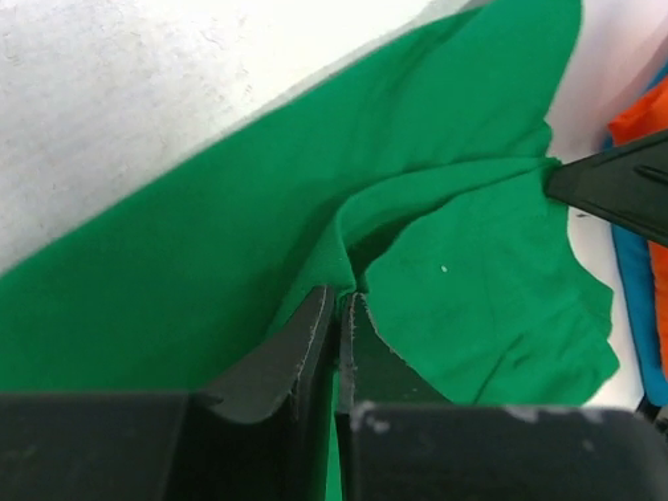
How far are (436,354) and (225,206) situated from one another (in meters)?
0.108

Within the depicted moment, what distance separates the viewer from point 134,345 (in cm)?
15.0

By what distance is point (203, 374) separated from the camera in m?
0.163

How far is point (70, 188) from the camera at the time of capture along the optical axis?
14.0 centimetres

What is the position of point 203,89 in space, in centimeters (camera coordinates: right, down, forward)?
(-3.9, -4.9, 15.9)

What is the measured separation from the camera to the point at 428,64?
0.192 meters

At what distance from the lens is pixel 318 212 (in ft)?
0.587

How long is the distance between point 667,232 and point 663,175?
0.89 inches

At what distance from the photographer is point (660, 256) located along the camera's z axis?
30.1 cm

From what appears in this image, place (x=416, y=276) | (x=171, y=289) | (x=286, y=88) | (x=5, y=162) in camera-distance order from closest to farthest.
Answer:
(x=5, y=162) → (x=171, y=289) → (x=286, y=88) → (x=416, y=276)

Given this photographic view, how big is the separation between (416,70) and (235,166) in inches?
3.10

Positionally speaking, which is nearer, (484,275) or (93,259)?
(93,259)

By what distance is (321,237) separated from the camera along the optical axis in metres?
0.169

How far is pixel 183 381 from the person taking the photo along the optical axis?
0.159 meters

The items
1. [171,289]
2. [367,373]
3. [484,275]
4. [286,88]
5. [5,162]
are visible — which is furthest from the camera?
[484,275]

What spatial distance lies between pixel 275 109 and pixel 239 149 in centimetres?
2.0

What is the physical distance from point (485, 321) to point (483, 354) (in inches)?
0.65

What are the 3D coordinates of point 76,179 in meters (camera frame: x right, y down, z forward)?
(-0.068, -0.019, 0.140)

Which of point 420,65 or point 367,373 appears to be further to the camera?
point 420,65

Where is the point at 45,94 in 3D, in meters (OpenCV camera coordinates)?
(-0.073, -0.040, 0.134)

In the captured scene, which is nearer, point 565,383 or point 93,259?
point 93,259

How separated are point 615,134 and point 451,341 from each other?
16.5 centimetres

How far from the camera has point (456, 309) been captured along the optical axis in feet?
0.718
